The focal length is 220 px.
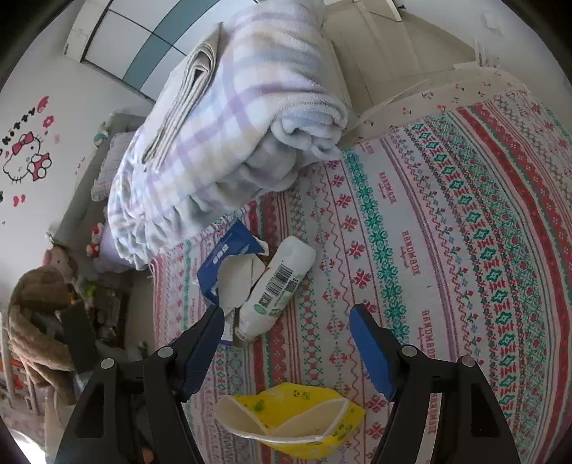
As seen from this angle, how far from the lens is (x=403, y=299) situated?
0.522 feet

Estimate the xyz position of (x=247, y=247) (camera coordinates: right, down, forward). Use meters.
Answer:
(-0.041, -0.003, 0.227)

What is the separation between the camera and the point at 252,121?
6.02 inches

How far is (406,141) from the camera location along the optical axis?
0.195 m

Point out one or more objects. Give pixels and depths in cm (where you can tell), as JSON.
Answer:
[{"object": "red-bowed cartoon cat decal", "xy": [30, 157]}, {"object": "crumpled yellow plastic packet", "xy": [297, 421], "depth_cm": 12.3}, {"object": "cross-stitch-patterned bedspread", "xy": [447, 221], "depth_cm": 15.2}, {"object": "white plastic bottle", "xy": [277, 286], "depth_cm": 20.4}, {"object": "folded lilac-and-cream checked fleece blanket", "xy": [229, 118], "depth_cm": 16.6}]

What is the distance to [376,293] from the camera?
0.572 feet

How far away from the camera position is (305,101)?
5.27 inches

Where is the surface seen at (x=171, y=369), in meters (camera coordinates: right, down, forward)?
(-0.043, 0.044, 0.065)

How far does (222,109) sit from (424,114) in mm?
226

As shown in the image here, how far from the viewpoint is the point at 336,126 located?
0.174m

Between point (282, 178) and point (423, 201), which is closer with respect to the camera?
point (423, 201)

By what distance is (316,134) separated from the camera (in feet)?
0.560

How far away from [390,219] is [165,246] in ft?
1.247

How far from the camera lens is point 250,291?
0.228 m

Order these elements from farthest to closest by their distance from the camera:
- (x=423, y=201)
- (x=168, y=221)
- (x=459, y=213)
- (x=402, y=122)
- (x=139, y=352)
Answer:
(x=139, y=352)
(x=168, y=221)
(x=402, y=122)
(x=423, y=201)
(x=459, y=213)

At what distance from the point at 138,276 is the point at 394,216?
1791 mm

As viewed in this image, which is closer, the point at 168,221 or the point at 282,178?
the point at 282,178

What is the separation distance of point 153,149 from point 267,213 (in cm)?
18.0
